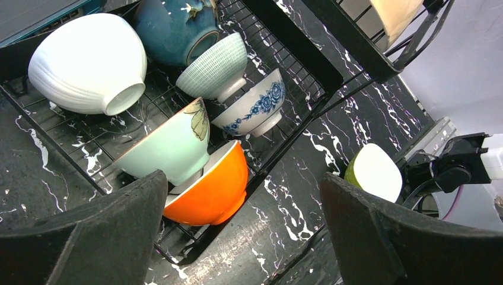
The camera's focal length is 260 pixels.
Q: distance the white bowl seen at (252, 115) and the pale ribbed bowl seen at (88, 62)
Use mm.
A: about 178 millimeters
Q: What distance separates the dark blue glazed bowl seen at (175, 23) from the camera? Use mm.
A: about 299 millimeters
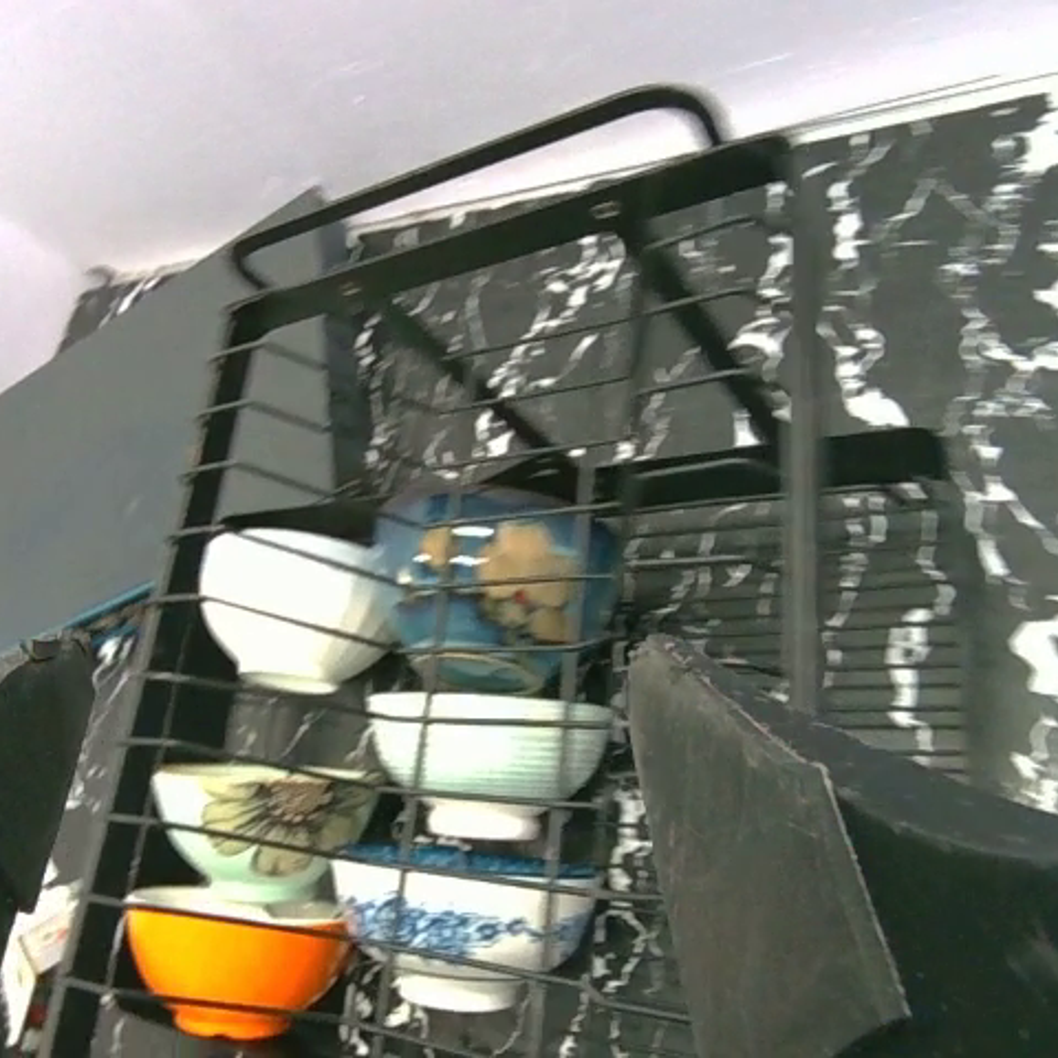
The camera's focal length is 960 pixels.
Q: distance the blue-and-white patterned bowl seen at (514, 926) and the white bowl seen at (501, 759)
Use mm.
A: about 65 millimeters
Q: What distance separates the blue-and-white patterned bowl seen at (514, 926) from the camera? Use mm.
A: about 359 millimeters
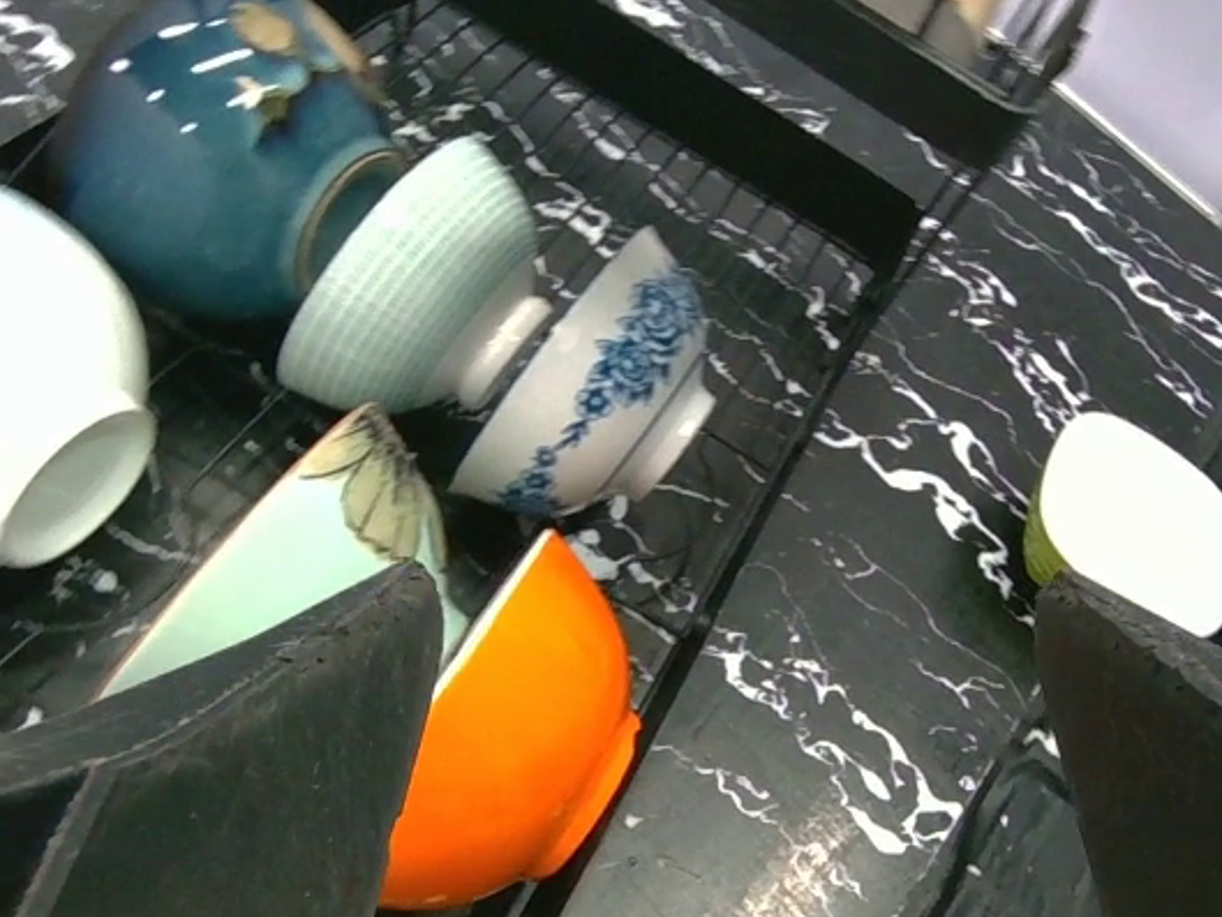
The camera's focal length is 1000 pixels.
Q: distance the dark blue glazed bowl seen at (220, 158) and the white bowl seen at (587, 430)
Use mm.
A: about 140 millimeters
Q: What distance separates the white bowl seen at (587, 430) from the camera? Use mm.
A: about 317 millimeters
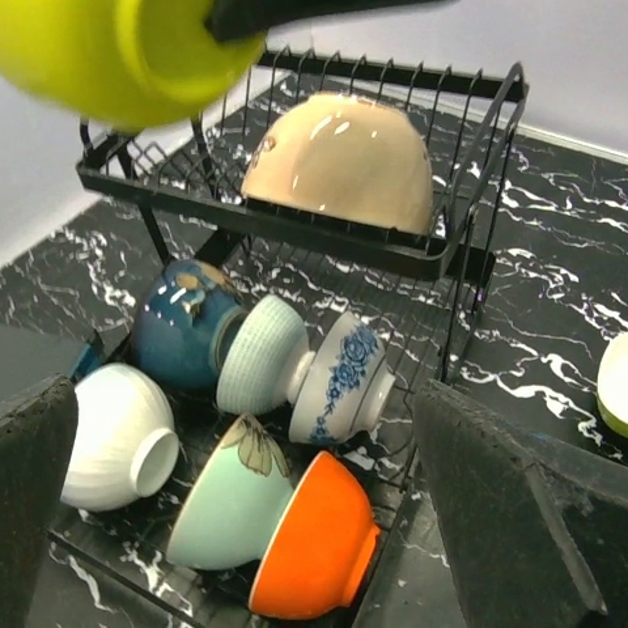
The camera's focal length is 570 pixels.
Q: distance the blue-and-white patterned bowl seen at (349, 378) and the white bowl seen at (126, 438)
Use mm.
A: about 172 millimeters
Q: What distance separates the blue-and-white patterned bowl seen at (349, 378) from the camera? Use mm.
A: about 420 millimeters
